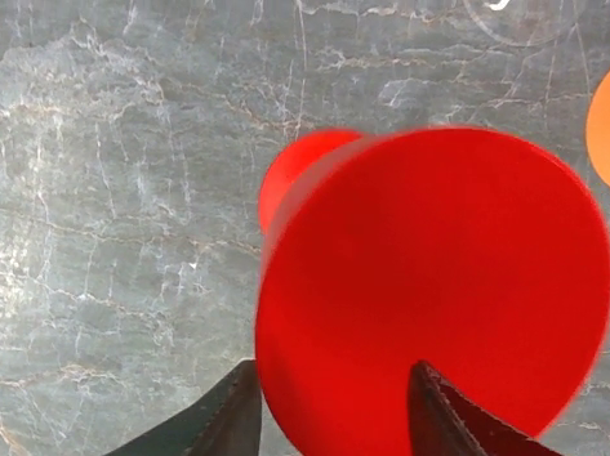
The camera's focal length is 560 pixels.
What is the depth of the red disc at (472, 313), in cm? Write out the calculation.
True size ≈ 7.8 cm
Opposite edges: (261, 288), (605, 330)
Apparent size = √((605 - 261)² + (330 - 288)²) = 347 px
Depth = focal length × true size / apparent size = 560 × 7.8 / 347 = 12.6 cm
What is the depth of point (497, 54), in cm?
26.5
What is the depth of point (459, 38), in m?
0.261
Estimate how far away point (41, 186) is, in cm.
25.4
